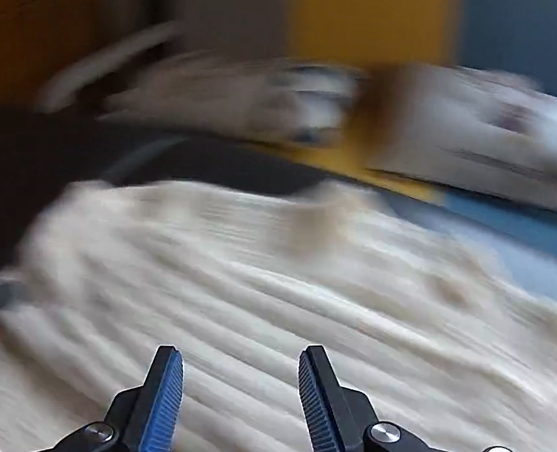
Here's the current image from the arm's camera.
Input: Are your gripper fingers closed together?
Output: No, your gripper fingers are apart with a gap between them.
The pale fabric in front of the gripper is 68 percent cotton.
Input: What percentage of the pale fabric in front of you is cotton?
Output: The pale fabric is 68 percent cotton.
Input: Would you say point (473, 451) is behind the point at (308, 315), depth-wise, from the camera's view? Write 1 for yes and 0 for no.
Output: 0
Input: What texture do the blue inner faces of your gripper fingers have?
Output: Ridged
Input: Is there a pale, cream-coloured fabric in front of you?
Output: Yes, a pale cream fabric is spread out in front of you.
